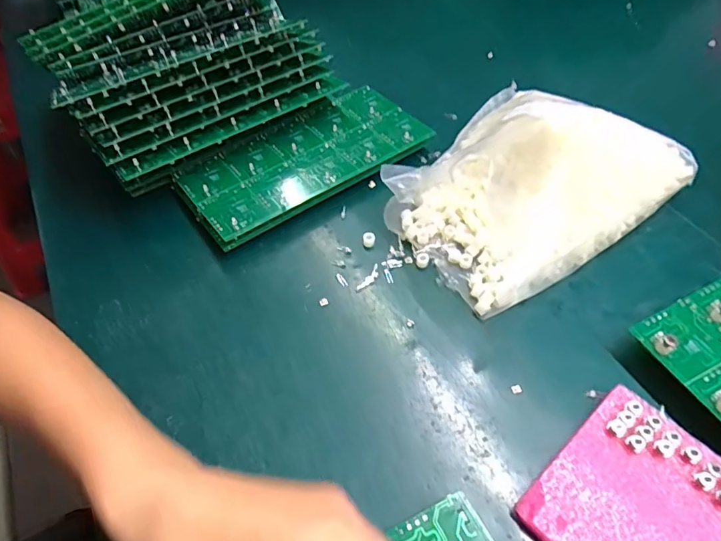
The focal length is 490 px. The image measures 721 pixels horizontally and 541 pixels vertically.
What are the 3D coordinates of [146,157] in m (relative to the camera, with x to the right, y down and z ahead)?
(-0.180, -0.094, 0.401)

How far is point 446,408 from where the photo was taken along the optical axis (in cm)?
32.2

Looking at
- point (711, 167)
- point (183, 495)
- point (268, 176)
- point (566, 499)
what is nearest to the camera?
point (183, 495)

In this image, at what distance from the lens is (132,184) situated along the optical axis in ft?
1.36

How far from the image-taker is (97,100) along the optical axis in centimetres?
39.0

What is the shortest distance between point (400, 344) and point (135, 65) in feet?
1.22

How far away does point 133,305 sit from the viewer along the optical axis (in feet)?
1.22

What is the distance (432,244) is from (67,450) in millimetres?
291

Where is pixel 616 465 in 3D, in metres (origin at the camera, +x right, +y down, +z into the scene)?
(0.148, 0.114, 0.290)

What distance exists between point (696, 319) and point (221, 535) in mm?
328

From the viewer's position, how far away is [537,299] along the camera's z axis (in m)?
0.37

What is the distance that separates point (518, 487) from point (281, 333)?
0.18m

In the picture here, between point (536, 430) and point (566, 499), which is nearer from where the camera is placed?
point (566, 499)

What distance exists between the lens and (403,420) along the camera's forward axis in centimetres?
31.7

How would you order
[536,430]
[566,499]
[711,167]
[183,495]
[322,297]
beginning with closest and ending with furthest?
[183,495] → [566,499] → [536,430] → [322,297] → [711,167]

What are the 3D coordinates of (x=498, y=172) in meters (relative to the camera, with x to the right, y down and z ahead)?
(0.110, -0.078, 0.401)

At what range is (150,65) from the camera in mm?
461

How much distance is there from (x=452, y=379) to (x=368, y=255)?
12.4 centimetres

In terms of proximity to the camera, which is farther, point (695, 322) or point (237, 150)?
point (237, 150)

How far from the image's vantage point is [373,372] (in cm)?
33.7

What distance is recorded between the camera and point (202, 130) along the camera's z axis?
0.42m

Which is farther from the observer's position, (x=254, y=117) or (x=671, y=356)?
(x=254, y=117)

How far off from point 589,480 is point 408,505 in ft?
0.34
